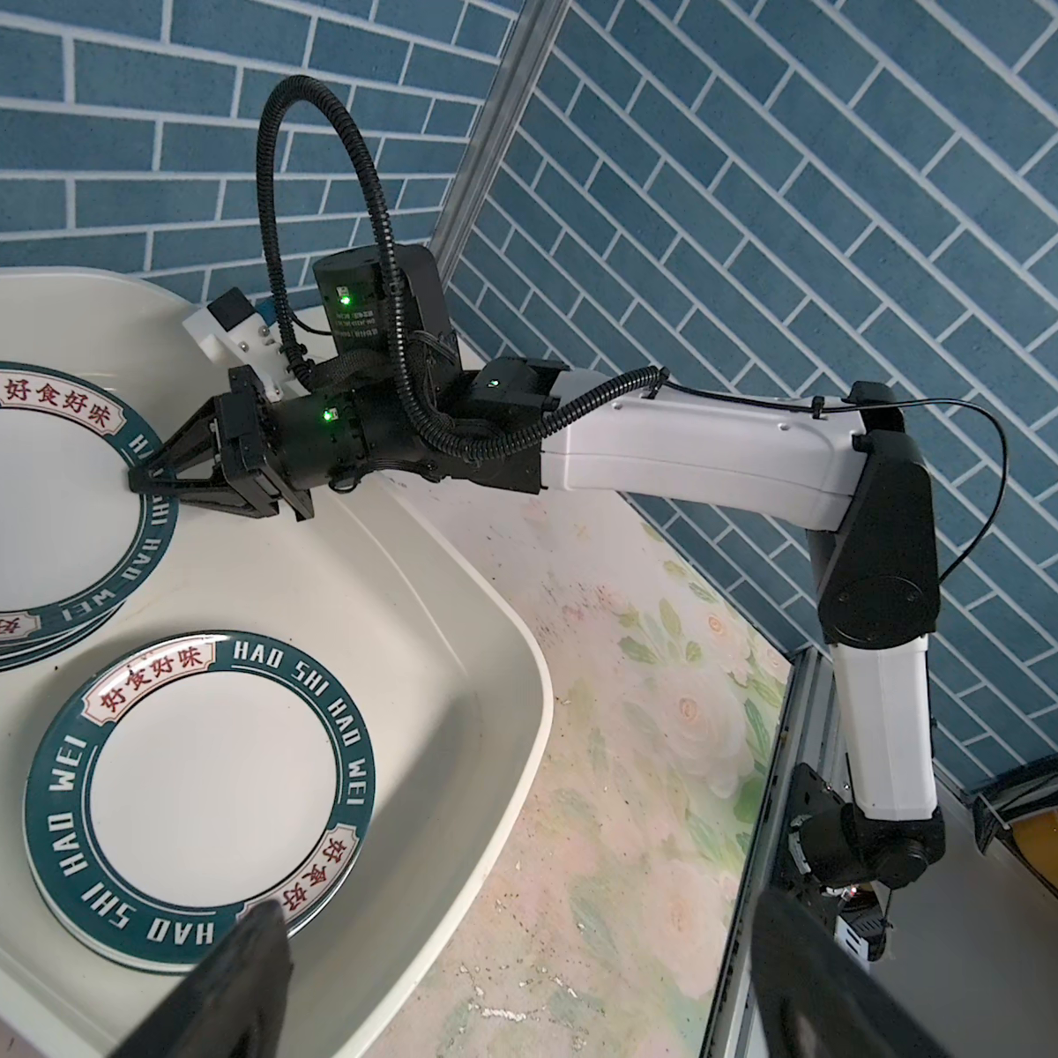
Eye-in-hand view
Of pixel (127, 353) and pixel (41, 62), pixel (127, 353) is lower.
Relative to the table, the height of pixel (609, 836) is 0 millimeters.
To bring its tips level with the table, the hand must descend 320 millimeters.
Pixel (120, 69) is 200 millimeters above the table.
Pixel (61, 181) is 130 millimeters above the table.
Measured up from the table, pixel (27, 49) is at 203 millimeters.
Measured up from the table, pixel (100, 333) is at 64 millimeters.
